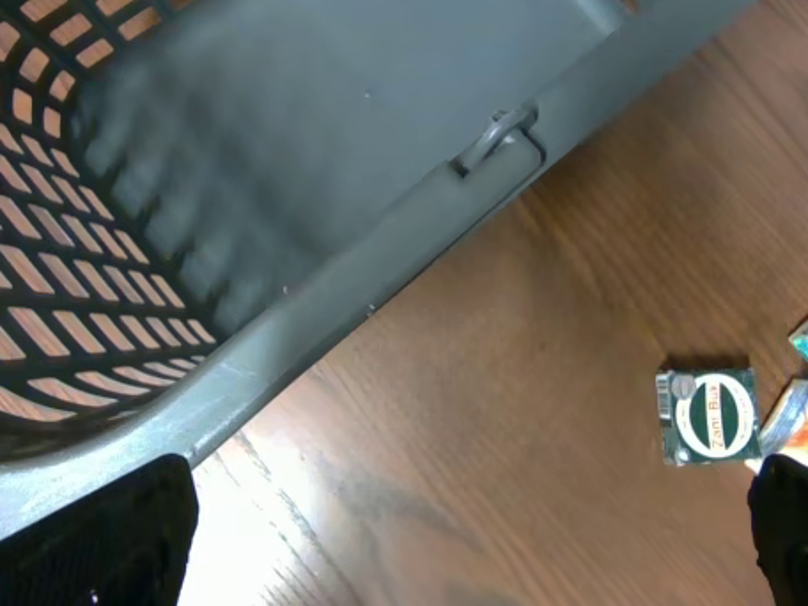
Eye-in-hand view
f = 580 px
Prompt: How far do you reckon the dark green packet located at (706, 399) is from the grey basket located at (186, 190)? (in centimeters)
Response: 37.2

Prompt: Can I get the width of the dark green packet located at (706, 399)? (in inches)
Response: 2.6

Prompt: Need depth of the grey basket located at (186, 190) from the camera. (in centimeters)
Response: 37.3

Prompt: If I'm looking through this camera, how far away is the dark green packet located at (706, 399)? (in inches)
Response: 15.3

